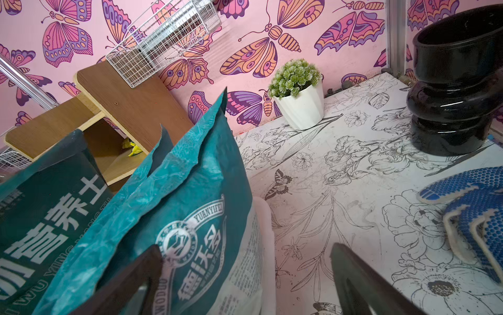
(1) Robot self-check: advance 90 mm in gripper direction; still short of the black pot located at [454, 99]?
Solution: yes
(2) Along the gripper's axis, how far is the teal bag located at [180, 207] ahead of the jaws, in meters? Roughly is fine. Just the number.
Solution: 0.03
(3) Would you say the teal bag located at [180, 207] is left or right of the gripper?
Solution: left
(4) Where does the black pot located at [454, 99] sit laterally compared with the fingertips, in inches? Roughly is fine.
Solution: right 12
